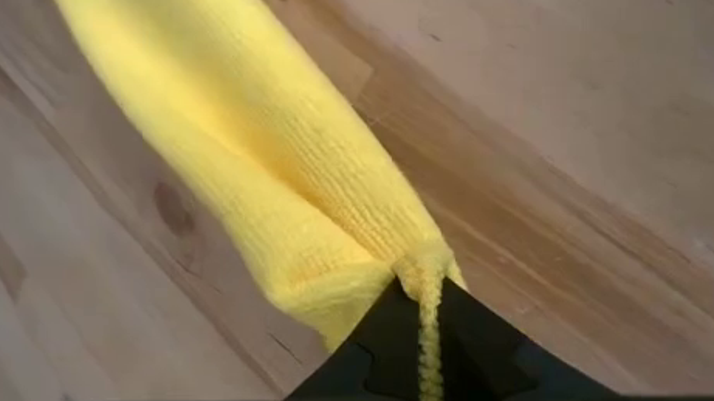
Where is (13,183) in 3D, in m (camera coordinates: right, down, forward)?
(-0.213, -0.010, 0.317)

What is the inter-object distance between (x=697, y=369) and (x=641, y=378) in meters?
0.01

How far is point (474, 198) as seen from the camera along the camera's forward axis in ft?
0.53

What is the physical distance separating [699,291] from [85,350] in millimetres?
300

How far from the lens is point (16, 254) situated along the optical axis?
32.1 cm

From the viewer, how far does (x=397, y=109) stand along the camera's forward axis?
175 mm

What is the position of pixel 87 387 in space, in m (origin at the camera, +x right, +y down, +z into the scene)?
(-0.156, 0.109, 0.291)

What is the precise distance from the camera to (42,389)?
318 mm

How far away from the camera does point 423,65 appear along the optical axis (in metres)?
0.17

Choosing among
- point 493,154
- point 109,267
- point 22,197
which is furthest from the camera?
point 22,197

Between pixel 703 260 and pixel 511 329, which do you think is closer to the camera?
pixel 511 329

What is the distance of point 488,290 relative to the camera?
163 mm

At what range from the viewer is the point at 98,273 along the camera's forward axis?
0.28 metres

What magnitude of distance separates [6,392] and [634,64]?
412 mm

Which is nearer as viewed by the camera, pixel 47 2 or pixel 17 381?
pixel 47 2

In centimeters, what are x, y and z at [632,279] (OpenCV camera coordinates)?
(8.0, 2.3, 14.0)

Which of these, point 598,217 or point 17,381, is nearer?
point 598,217

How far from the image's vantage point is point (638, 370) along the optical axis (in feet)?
0.46

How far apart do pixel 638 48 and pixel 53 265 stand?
31.4cm

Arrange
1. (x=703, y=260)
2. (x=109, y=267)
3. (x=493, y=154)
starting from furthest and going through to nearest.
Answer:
(x=109, y=267)
(x=493, y=154)
(x=703, y=260)

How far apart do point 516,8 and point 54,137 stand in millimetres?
259

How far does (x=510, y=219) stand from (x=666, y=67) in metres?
0.06

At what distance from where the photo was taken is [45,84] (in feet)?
0.95
